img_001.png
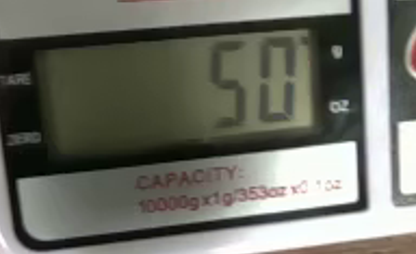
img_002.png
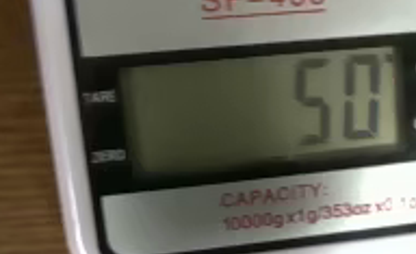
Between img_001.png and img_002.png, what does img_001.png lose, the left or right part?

Left

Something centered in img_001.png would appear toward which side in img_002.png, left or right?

Right

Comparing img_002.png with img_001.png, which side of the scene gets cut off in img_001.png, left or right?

Left

